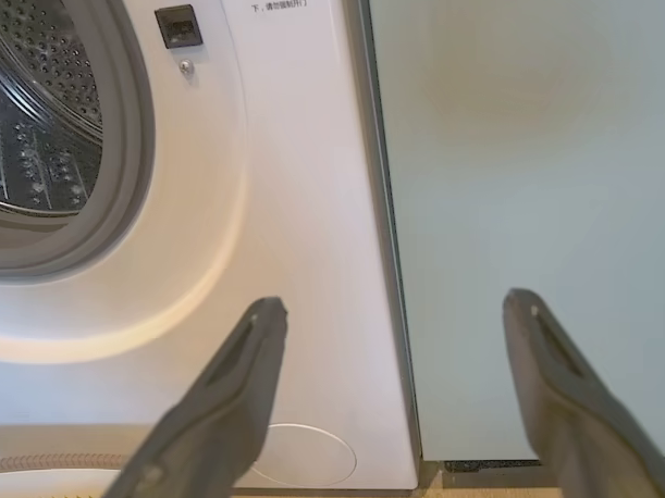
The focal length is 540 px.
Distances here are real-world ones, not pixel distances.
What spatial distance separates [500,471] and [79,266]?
1.460 ft

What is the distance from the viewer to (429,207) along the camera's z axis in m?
0.337

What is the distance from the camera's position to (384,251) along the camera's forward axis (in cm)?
36.5

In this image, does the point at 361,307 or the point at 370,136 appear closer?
the point at 370,136

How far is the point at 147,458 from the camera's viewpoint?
80mm

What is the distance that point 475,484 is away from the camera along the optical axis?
0.556m

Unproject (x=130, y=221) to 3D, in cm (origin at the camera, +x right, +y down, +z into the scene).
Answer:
(-14.6, -2.0, 41.2)

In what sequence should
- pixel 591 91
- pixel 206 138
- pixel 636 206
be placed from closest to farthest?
1. pixel 591 91
2. pixel 636 206
3. pixel 206 138

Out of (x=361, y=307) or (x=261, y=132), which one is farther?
(x=361, y=307)

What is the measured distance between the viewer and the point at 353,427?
0.485m

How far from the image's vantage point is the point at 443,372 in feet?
1.391

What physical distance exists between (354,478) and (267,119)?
14.89 inches

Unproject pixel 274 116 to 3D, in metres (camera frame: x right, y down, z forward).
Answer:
(-0.033, -0.077, 0.318)

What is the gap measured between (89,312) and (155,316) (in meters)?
0.058

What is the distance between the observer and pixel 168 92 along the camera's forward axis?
1.123 feet

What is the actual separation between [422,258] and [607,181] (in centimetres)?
12.7

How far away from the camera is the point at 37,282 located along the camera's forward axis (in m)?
0.459

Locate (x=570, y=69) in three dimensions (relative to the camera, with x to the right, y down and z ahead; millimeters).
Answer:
(128, -97, 273)

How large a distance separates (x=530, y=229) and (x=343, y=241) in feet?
0.404

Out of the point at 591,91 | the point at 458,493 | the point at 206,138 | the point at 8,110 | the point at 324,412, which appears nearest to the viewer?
the point at 591,91

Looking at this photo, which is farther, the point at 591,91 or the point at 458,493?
the point at 458,493

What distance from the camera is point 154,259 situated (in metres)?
0.422

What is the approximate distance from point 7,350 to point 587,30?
1.693 feet
